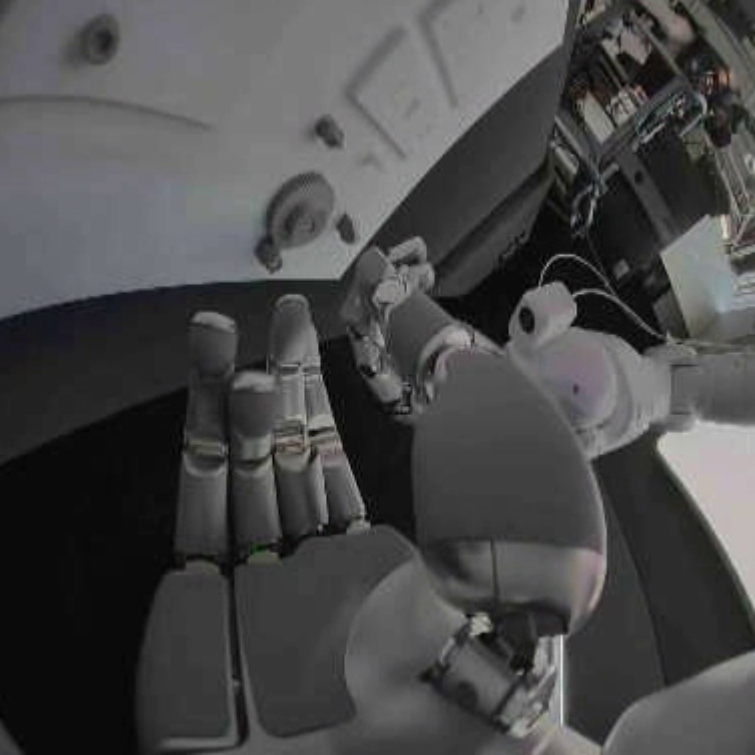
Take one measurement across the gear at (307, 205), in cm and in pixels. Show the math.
Actual size ≈ 5.8 cm
Endpoints: (269, 234), (332, 187)
Size in pixels = √((332 - 269)² + (234 - 187)²) = 79 px
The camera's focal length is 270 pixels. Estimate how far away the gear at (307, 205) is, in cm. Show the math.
Distance = focal length · actual size / size in pixels = 270 · 5.8 / 79 = 19.8 cm
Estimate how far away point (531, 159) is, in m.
0.450
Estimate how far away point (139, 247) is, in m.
0.124
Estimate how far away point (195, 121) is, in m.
0.095
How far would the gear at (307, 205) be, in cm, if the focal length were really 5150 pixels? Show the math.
Distance = focal length · actual size / size in pixels = 5150 · 5.8 / 79 = 378.1 cm
